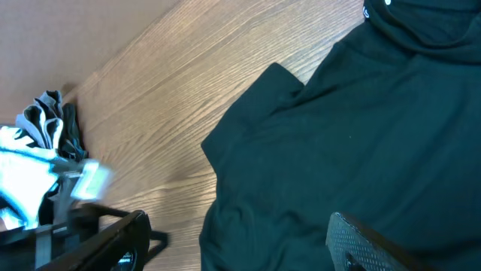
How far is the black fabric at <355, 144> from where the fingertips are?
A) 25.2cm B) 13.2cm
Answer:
A
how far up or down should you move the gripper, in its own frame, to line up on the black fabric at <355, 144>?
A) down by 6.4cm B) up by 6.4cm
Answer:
A
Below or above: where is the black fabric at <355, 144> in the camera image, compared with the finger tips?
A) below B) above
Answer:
B
